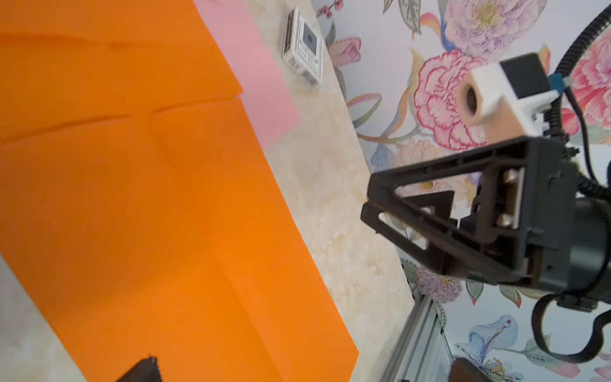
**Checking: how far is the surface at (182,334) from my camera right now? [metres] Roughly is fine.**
Roughly 0.20 metres.

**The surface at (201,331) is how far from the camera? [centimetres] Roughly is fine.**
21 centimetres, roughly.

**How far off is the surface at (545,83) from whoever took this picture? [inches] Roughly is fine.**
It's 7 inches away.

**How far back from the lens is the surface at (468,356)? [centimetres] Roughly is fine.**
Around 57 centimetres.

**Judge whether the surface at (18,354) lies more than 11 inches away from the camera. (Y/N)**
N.

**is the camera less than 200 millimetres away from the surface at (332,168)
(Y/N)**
N.

